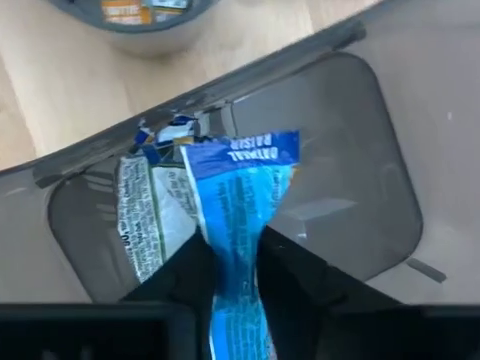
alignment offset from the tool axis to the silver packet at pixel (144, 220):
3.0 centimeters left; 0.6 centimeters up
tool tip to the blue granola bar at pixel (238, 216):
2.9 centimeters
